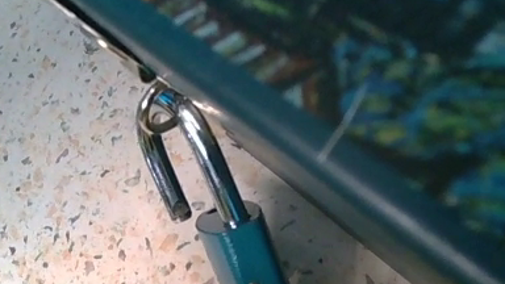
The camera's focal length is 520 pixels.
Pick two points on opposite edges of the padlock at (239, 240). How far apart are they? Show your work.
Actual span ≈ 1.2 cm
Endpoints: (209, 258), (266, 226)
Apparent span = √((266 - 209)² + (258 - 226)²) = 65 px
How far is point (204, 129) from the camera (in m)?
0.083
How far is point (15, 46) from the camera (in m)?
0.169
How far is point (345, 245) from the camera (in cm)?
10.6
